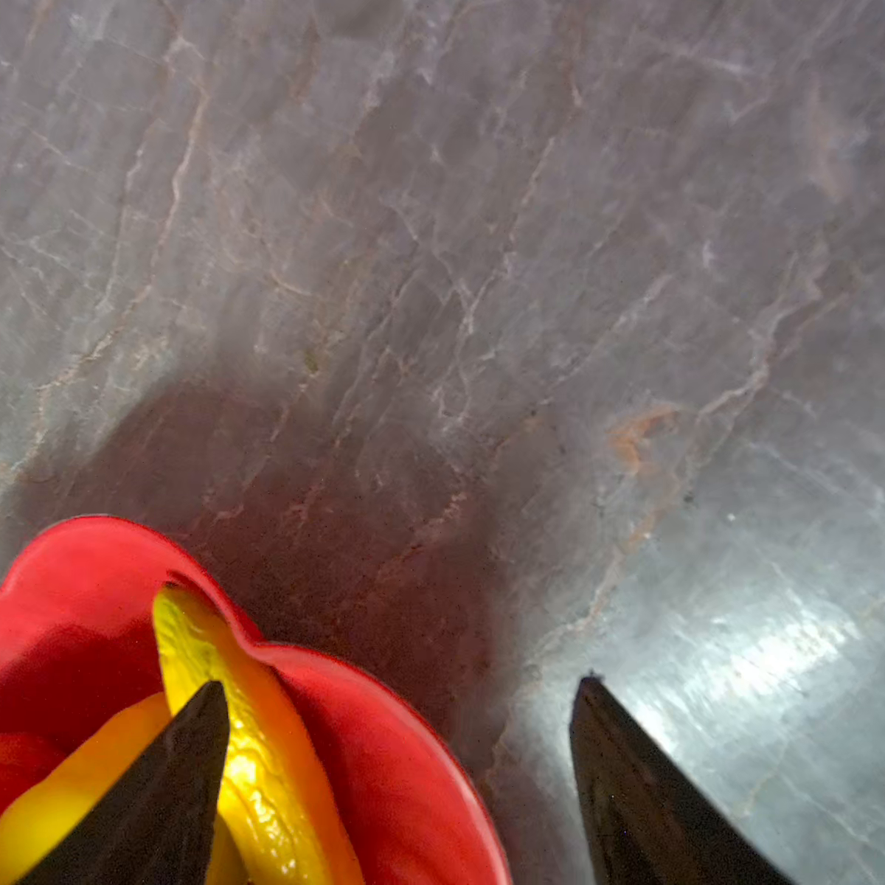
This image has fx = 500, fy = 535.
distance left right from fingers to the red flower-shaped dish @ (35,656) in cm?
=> Left by 12.4 centimetres.
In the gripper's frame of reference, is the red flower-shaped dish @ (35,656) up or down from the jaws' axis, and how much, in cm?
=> Down by 5.8 centimetres.
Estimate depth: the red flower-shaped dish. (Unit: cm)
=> Roughly 17.5 centimetres.
